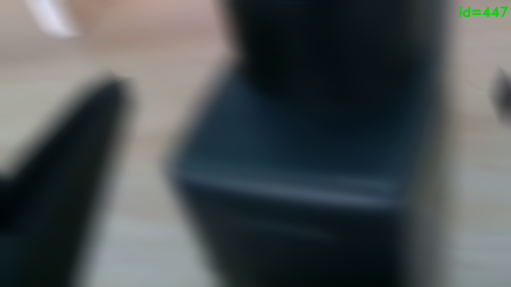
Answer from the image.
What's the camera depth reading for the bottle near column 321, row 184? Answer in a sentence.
That's 2.6 inches.

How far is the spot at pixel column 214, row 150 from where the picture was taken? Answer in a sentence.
It's 2.9 inches away.

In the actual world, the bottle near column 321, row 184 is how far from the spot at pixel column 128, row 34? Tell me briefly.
About 12.2 inches.

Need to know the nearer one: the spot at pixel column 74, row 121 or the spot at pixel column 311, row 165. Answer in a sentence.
The nearer one is the spot at pixel column 311, row 165.

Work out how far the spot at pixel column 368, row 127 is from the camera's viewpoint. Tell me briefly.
Maybe 2.8 inches.

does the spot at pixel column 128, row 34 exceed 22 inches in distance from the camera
No.

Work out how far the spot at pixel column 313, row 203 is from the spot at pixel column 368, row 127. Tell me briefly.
Somewhere around 0.6 inches.

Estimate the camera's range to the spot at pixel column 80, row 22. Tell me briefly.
Roughly 15.1 inches.

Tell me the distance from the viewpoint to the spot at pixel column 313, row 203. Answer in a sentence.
It's 2.6 inches away.

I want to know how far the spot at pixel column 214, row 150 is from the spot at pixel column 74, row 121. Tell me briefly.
Around 1.8 inches, point to point.

